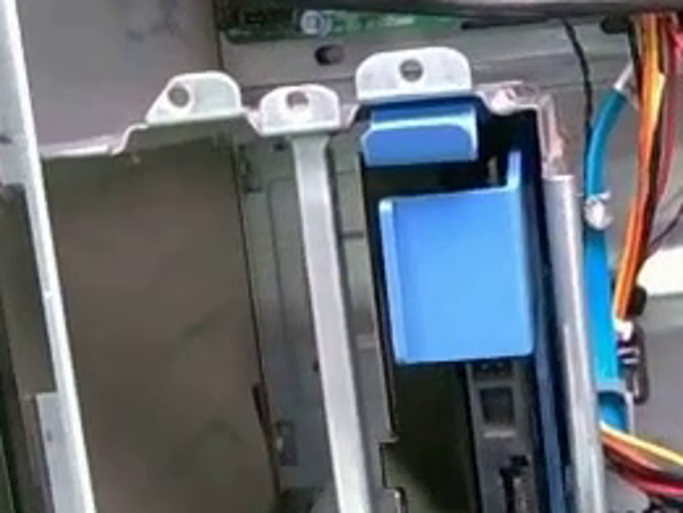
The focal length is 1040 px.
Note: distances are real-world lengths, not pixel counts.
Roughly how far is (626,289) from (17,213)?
0.457ft

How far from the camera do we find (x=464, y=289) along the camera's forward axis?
0.158 meters

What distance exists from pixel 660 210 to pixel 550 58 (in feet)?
0.187

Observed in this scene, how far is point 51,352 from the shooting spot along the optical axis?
165 millimetres

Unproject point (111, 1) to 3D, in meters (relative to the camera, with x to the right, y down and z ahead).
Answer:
(-0.053, -0.059, 0.247)

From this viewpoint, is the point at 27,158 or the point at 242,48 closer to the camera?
the point at 27,158

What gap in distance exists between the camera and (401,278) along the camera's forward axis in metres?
0.159

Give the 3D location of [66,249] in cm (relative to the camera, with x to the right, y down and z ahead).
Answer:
(-5.4, -0.2, 21.6)

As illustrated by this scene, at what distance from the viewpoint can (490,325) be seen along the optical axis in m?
0.158

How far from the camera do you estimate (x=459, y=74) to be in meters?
0.151

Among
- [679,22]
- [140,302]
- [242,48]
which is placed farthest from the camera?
[242,48]

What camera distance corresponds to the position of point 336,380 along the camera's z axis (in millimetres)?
169

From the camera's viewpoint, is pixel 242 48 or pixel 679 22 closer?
pixel 679 22

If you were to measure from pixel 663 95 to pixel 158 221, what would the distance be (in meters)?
0.126

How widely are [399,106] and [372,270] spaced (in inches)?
1.02

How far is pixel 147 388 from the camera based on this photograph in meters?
0.247

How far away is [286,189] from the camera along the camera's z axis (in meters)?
0.324

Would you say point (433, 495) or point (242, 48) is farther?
point (242, 48)

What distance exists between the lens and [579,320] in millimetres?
166

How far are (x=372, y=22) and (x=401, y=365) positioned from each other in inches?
6.22

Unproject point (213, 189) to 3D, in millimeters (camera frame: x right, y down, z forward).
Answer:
(-36, -19, 306)

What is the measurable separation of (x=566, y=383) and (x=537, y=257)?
21mm

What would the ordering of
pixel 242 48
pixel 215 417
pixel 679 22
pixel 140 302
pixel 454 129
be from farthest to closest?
pixel 242 48 → pixel 215 417 → pixel 140 302 → pixel 679 22 → pixel 454 129
